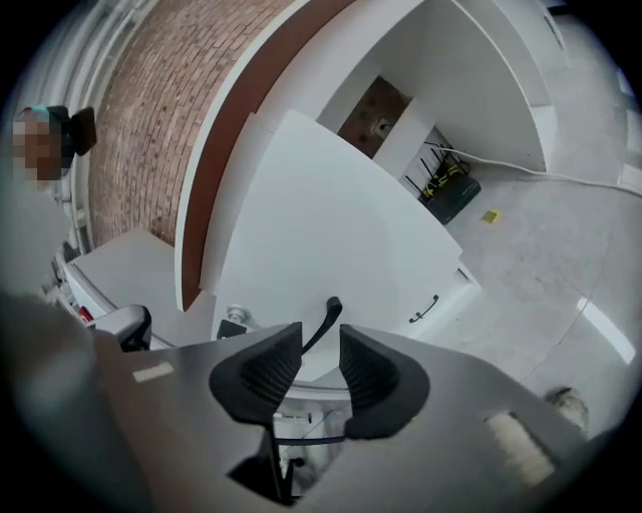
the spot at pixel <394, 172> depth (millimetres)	551
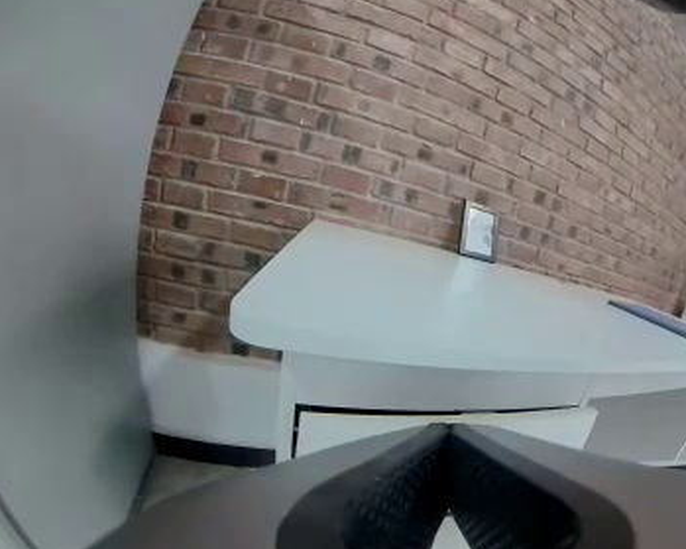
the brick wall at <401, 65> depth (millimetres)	614
